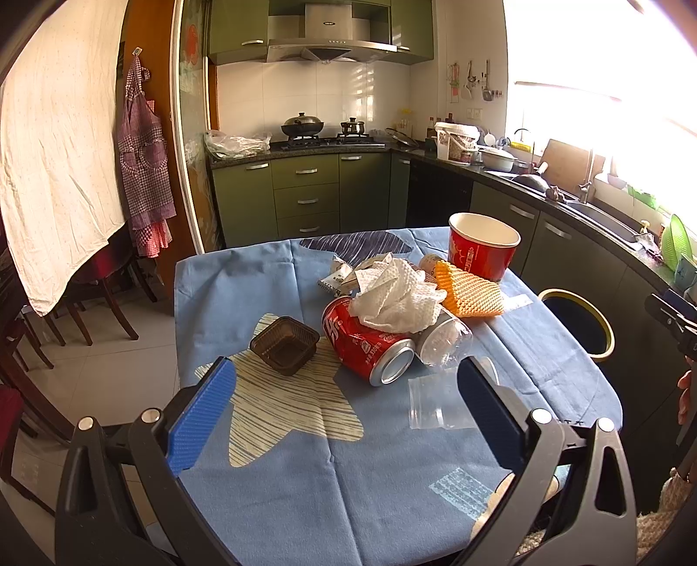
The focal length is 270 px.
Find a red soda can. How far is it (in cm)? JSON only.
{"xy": [378, 356], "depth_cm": 25.8}
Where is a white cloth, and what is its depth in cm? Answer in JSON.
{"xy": [395, 299], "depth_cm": 29.2}
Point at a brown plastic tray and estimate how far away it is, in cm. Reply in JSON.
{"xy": [286, 342], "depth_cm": 34.7}
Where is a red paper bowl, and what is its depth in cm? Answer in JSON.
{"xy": [482, 246], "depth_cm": 36.9}
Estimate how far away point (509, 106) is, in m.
1.205
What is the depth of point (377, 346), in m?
0.264
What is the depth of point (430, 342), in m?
0.279
